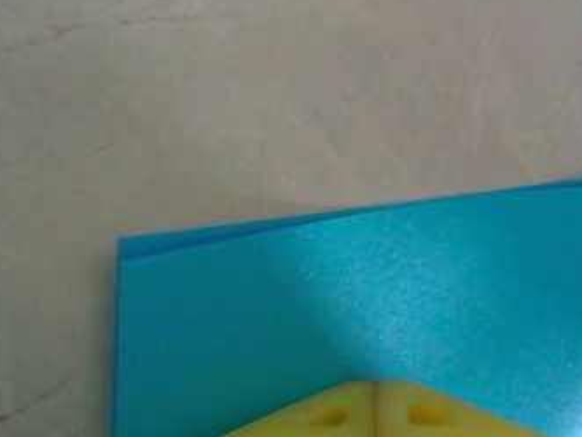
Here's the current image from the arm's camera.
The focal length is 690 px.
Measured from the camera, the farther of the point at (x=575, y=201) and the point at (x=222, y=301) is the point at (x=575, y=201).
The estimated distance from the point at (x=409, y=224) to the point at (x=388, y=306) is 1.1 cm.
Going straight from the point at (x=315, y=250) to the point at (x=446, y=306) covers 2.6 cm.
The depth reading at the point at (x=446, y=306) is 9.4 cm.
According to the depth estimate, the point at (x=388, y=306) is 8.8 cm from the camera.
